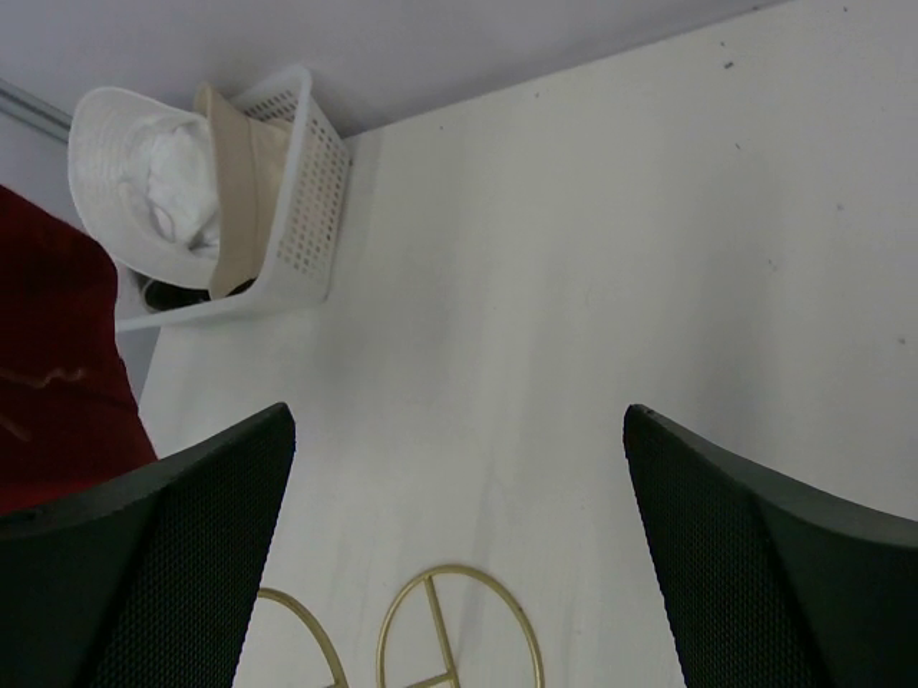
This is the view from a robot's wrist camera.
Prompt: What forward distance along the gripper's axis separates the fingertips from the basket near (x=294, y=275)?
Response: 12.4 inches

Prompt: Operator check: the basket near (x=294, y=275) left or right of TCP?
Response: Left

